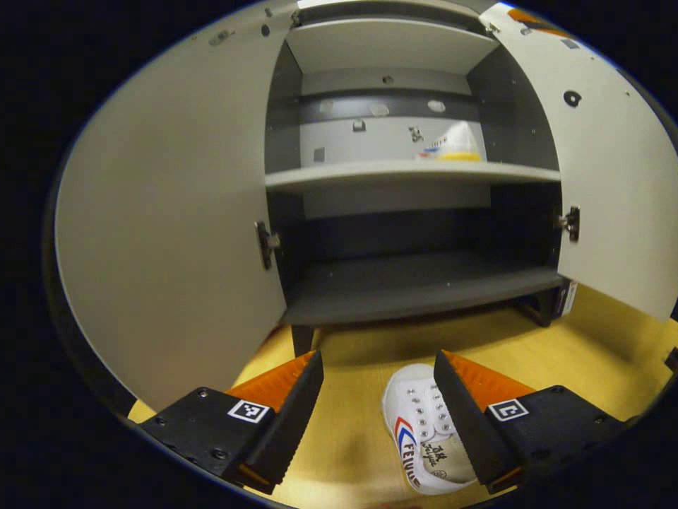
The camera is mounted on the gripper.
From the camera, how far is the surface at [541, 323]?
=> About 273 millimetres
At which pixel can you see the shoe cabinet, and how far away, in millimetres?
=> [413, 283], 330 millimetres
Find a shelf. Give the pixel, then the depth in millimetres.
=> [413, 172], 251 millimetres
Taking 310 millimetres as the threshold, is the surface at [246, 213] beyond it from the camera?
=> Nope
